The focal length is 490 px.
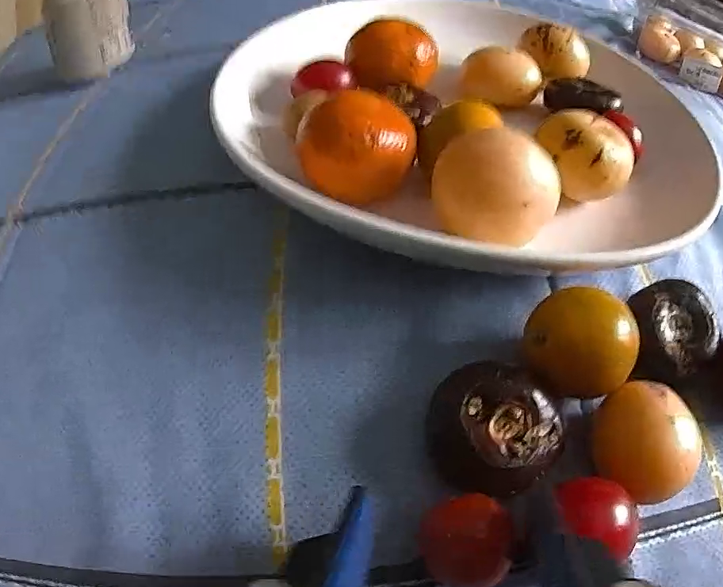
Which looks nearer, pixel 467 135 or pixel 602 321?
pixel 602 321

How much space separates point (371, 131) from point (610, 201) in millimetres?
120

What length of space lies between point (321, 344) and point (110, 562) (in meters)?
0.103

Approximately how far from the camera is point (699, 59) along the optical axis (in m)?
0.320

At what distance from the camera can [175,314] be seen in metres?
0.175

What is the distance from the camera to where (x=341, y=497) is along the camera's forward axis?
13.6cm

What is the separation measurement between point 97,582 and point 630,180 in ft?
0.933

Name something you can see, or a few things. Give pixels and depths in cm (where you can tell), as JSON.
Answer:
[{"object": "white oval plate", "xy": [649, 234]}, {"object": "small red tomato", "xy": [467, 540], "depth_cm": 10.9}]

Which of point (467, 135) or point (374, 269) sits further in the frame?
point (374, 269)

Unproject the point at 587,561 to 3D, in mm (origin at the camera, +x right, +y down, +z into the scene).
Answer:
(42, 50, 75)

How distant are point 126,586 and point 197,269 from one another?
4.66 inches

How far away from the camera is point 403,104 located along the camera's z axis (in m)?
0.206

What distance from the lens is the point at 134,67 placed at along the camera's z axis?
1.006ft

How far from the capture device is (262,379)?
0.523 ft

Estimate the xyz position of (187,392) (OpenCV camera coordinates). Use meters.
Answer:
(-0.060, 0.031, 0.157)

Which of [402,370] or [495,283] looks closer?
[402,370]

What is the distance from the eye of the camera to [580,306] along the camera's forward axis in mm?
137

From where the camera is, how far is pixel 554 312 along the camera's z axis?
0.138m
